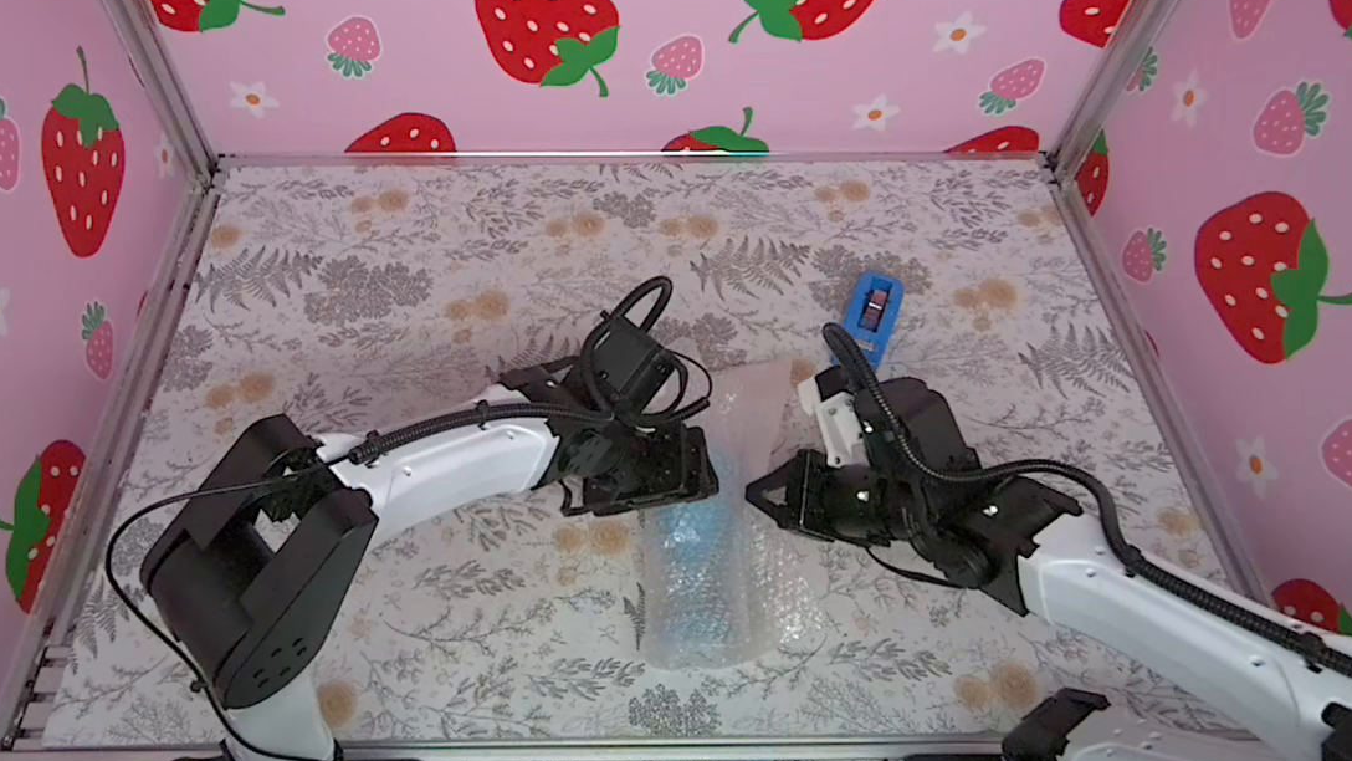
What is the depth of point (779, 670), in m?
0.829
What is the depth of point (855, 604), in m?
0.865
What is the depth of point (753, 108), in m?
1.217
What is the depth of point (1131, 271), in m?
1.148
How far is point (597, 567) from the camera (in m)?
0.888
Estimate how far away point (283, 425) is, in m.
0.511
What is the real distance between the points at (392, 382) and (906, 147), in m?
0.773
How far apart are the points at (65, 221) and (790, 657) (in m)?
0.855
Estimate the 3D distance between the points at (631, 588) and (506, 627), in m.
0.124
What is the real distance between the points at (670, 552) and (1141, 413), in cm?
57.5
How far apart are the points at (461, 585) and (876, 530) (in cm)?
40.1
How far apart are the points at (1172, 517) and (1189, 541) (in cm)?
2.6
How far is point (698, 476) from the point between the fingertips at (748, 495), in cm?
8.2
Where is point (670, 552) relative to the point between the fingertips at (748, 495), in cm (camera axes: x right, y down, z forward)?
-7.5, 4.5, -2.5
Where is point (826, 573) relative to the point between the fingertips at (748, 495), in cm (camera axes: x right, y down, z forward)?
8.4, 8.8, 4.3
